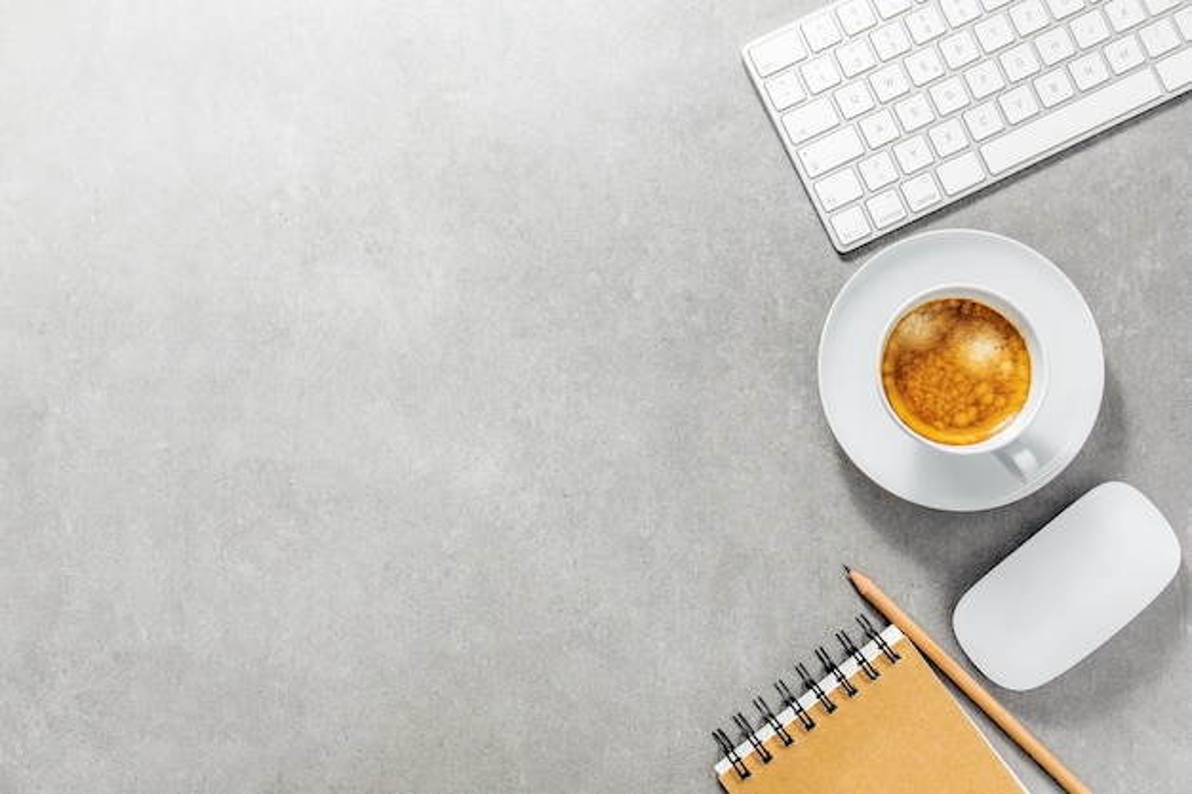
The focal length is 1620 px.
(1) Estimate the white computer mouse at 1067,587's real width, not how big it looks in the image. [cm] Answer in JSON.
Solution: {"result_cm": 6.0}
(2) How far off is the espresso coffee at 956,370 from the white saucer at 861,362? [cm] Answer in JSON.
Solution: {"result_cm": 4.5}
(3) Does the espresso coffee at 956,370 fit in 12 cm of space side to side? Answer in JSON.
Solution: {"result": true}
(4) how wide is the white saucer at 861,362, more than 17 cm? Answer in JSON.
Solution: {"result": false}
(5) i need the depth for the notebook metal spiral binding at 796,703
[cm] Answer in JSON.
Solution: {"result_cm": 77.9}
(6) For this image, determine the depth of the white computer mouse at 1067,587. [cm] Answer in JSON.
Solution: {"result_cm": 76.2}
